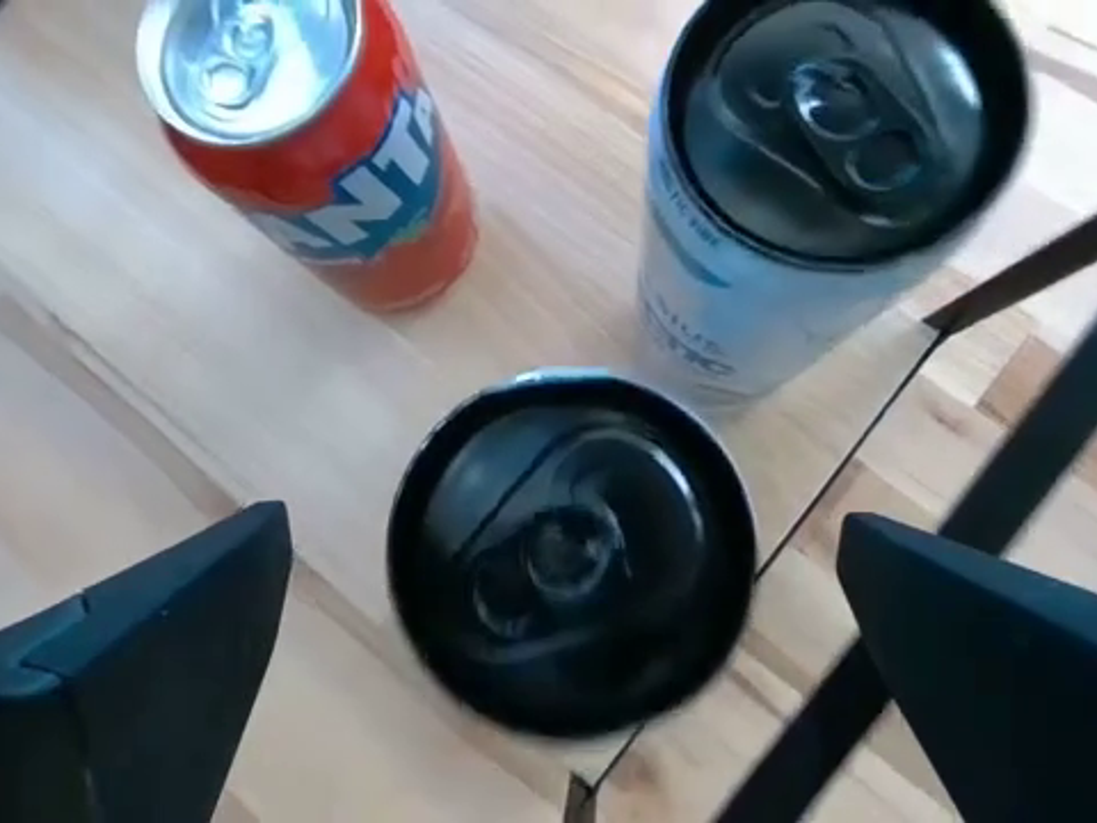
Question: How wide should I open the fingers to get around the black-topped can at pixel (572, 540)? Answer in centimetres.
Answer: Approx. 5.5 centimetres

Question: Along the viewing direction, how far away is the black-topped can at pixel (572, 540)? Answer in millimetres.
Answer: Approx. 113 millimetres

